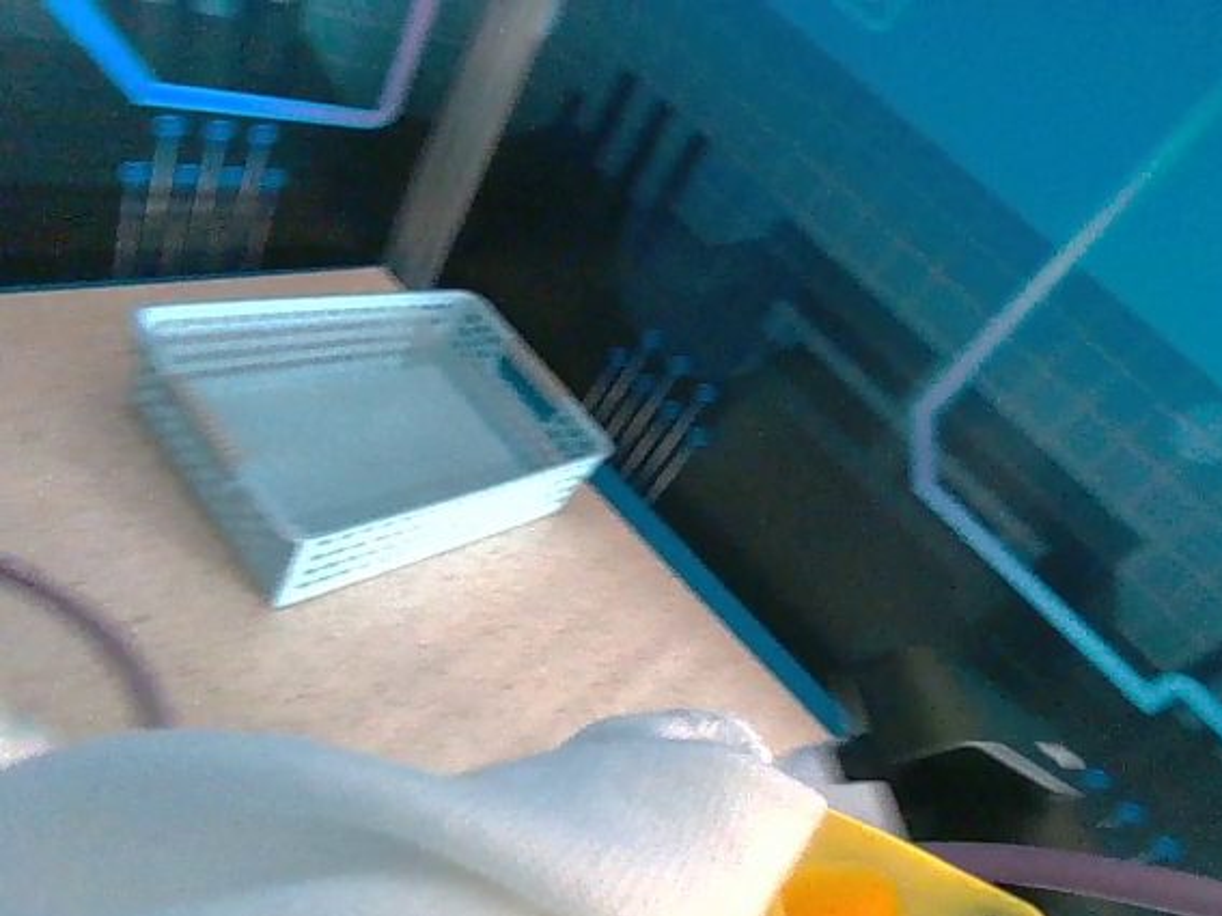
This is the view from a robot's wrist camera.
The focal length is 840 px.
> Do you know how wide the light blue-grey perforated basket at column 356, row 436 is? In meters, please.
My estimate is 0.292 m.
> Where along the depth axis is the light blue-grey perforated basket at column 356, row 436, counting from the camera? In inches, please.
Maybe 26.4 in.
